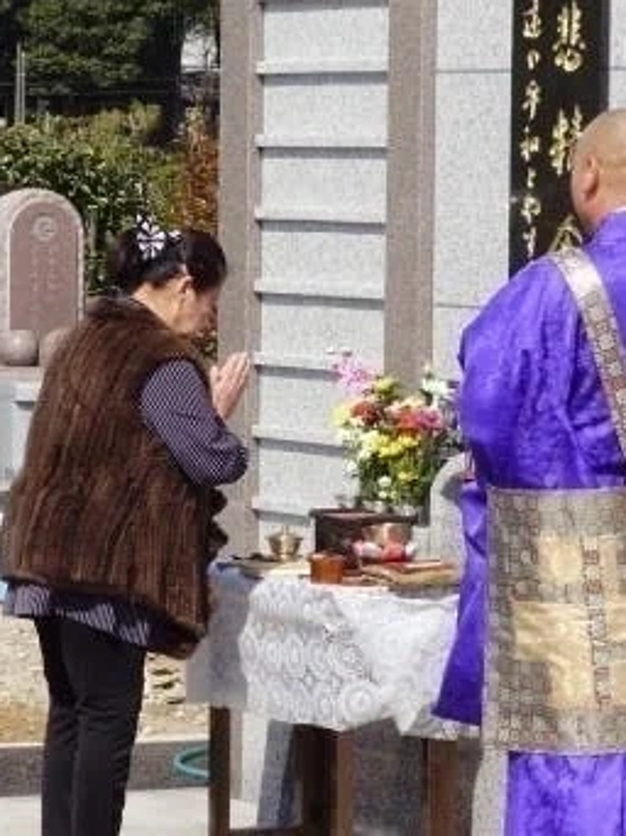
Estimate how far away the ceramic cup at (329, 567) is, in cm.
764.5
